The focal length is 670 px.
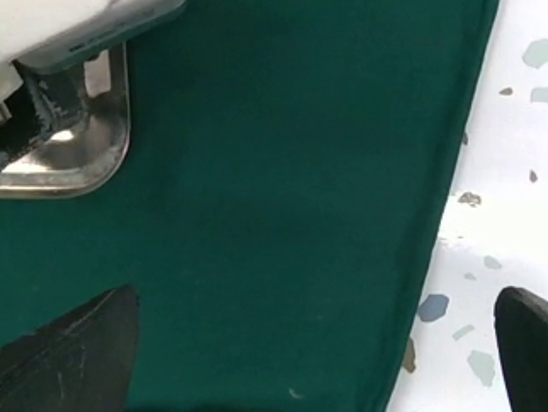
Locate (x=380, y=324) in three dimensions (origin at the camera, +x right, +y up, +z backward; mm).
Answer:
(49, -54, -303)

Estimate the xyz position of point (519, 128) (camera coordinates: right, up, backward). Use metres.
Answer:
(0.104, 0.033, -0.278)

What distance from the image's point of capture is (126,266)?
311 millimetres

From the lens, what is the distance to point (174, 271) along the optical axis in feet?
1.01

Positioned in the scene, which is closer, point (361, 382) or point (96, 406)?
point (96, 406)

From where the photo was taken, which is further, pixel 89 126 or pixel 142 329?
pixel 142 329

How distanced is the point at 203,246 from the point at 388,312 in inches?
3.51

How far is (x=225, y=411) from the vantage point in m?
0.32

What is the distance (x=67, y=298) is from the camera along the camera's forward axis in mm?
318

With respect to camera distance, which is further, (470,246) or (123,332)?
(470,246)

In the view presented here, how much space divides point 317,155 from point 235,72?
0.161 ft

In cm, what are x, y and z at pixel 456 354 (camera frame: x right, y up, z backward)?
(8.6, -7.0, -30.7)

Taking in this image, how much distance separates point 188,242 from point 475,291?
132mm

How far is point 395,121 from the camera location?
0.28 metres

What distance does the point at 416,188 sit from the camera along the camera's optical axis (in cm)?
28.7

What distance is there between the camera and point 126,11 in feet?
0.45

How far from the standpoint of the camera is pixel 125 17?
0.14 meters

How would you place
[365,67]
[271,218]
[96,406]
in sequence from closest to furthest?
[96,406], [365,67], [271,218]

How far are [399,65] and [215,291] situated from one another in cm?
13.0

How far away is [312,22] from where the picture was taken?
276 millimetres

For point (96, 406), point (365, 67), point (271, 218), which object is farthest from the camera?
point (271, 218)

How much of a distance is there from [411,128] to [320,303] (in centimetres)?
8.9

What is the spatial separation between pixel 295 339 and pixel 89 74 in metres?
0.15
